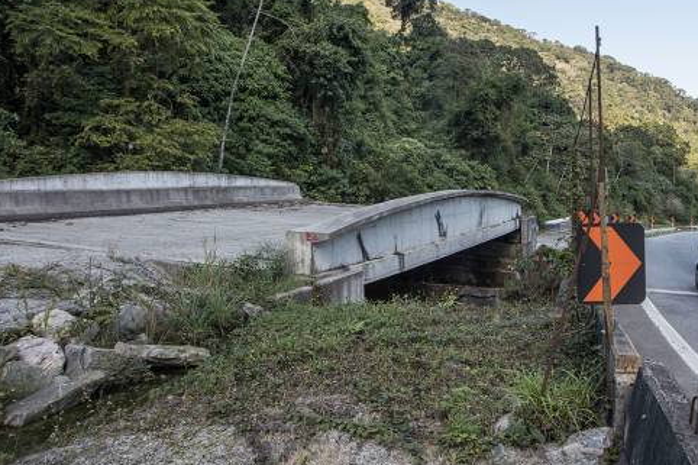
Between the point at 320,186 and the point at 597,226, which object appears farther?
the point at 320,186

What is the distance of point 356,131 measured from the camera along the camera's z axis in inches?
1006

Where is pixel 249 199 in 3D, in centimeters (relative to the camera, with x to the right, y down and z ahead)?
(-313, -120, 1933)

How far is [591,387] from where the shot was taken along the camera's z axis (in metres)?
3.93

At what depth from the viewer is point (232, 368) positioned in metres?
5.42

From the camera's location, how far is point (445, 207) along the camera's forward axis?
12.9 meters

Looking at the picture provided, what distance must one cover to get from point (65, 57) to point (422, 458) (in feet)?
55.6

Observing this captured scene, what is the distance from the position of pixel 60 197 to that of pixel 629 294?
12.7m

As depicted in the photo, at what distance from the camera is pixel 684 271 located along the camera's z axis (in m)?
14.0

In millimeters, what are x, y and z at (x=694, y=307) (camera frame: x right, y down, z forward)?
(6118, 1349, 8666)

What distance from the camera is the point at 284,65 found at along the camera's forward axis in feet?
76.9

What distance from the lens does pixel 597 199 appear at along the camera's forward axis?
3390 mm

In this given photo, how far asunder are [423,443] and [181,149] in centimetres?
1570

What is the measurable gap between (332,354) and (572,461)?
2868 mm

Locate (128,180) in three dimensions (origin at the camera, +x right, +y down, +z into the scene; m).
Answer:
(-5.63, -1.46, 15.72)

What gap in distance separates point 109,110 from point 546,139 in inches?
1203

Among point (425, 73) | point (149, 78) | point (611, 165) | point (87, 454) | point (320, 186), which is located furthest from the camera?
point (611, 165)

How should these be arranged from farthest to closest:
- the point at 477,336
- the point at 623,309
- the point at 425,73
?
the point at 425,73 > the point at 623,309 > the point at 477,336

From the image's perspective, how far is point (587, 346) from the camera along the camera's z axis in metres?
5.10

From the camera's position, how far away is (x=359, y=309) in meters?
7.48

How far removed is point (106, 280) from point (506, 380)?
4.89m

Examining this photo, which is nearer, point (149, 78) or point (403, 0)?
point (149, 78)
